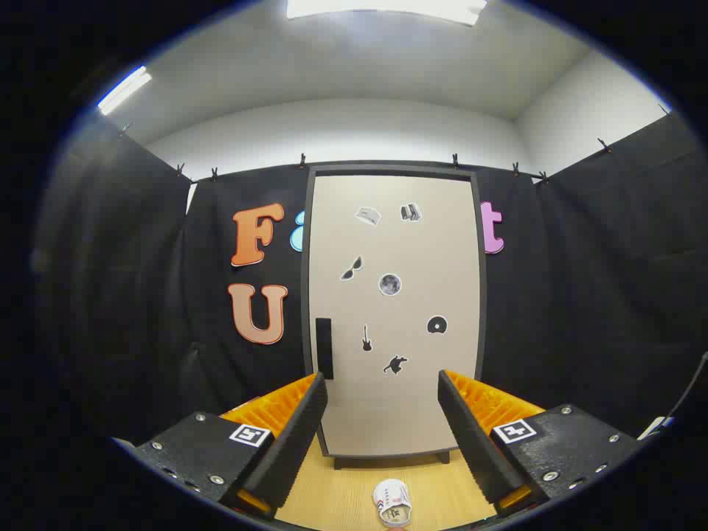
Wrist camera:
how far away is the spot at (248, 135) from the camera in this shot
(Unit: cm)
Estimated at 127.7 cm.

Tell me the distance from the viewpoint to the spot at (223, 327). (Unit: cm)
Maybe 101.7 cm.

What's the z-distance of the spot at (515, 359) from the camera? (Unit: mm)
Estimated at 895 mm.

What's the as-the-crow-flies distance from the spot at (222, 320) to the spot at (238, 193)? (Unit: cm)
Somewhere around 72.4 cm.

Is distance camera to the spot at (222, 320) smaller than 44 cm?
no

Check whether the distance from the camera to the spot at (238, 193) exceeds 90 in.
no

